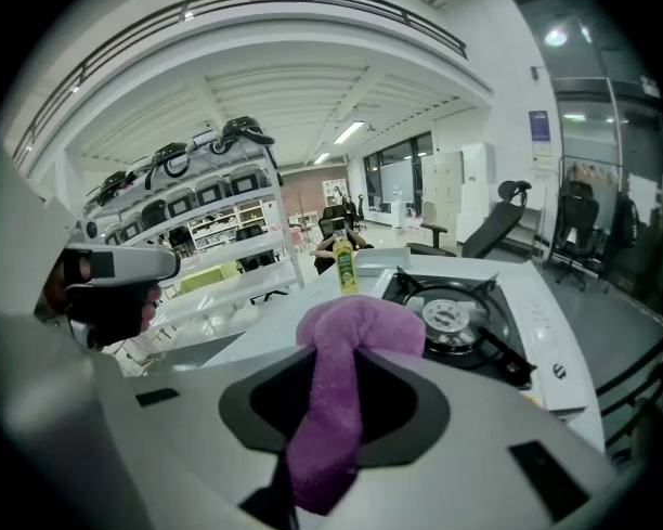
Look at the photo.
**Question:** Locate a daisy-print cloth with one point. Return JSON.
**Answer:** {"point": null}

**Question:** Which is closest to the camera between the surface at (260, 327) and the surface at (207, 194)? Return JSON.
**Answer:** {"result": "surface at (260, 327)"}

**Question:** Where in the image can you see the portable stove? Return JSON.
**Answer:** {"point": [467, 314]}

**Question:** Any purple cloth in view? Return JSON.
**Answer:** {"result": true}

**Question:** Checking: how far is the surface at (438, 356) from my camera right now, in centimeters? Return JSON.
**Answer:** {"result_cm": 15.8}

